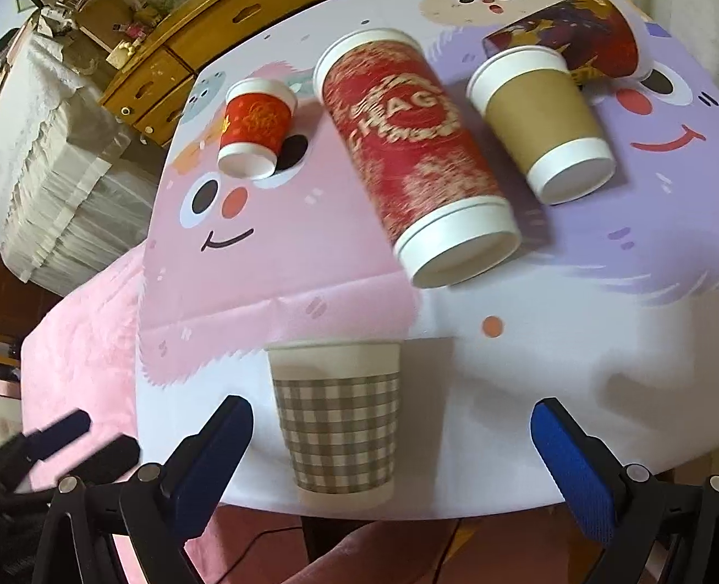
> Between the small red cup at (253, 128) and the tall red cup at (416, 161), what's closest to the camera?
The tall red cup is closest.
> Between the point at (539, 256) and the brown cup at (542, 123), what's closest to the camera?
The brown cup at (542, 123) is closest.
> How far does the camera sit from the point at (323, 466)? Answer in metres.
0.180 m.
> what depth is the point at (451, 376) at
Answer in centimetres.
About 22.1 cm.
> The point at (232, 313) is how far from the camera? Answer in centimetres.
The depth is 31.9 cm.
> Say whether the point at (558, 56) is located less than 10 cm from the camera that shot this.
No.
